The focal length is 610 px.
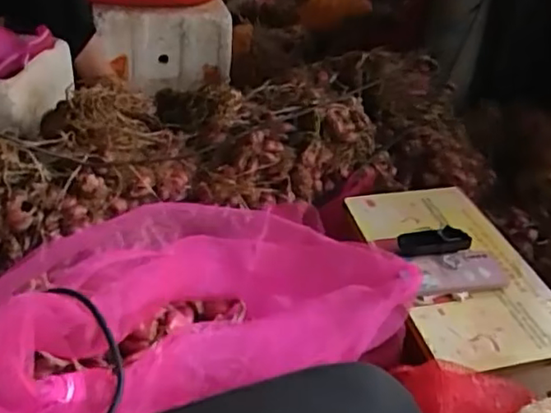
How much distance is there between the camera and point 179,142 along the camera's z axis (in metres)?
1.135

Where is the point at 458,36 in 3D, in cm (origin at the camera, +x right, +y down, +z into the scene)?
(40.9, -38.2, 133.9)

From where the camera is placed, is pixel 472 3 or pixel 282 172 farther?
pixel 472 3

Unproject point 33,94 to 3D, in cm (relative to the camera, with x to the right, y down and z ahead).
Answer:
(-50.3, -23.5, 124.4)

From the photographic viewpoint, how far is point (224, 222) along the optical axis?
2.197ft

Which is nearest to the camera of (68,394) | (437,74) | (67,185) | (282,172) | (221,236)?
(68,394)

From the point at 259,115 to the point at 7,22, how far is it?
687 millimetres

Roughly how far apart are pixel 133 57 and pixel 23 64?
414 millimetres

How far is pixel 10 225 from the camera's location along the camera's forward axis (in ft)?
3.184

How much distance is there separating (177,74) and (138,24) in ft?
0.556

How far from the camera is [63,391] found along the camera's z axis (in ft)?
1.186

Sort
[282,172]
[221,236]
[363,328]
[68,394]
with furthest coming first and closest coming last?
[282,172] → [221,236] → [363,328] → [68,394]

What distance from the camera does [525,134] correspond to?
1.455 metres

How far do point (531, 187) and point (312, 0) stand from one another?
1106mm

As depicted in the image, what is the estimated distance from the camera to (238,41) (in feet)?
6.108

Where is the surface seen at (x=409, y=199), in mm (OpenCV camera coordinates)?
(242, -15, 1101)

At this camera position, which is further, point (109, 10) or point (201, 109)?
point (109, 10)

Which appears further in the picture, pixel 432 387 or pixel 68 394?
pixel 432 387

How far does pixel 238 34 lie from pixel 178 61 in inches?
12.04

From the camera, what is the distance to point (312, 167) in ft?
3.734

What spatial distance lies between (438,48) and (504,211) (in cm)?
40.5

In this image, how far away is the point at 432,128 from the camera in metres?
1.291

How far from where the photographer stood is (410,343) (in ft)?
2.987
